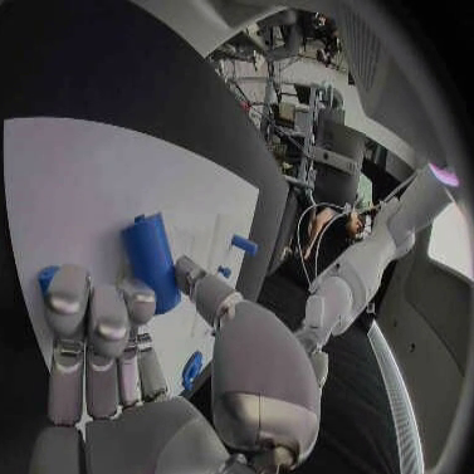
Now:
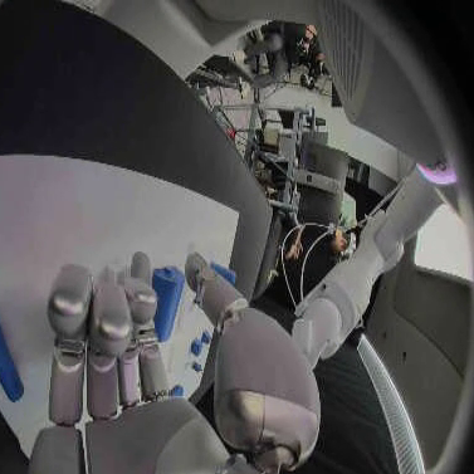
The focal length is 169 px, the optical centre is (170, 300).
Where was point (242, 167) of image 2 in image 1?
[258, 142]
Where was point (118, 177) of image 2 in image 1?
[150, 148]
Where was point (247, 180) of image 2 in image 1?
[263, 155]
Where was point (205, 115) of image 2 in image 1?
[224, 89]
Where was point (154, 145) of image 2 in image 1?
[181, 118]
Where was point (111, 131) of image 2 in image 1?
[143, 103]
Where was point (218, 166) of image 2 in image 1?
[238, 140]
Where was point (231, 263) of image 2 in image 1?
[251, 235]
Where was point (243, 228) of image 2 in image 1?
[262, 203]
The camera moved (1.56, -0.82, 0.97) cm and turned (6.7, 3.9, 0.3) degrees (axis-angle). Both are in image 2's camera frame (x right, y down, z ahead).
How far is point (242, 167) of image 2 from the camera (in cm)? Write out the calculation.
Match in image 1: (258, 142)
Lens distortion: too large to triangulate
Depth ~ 26.6 cm
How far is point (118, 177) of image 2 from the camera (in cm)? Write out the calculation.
Match in image 1: (150, 148)
Lens distortion: too large to triangulate
Depth ~ 11.4 cm
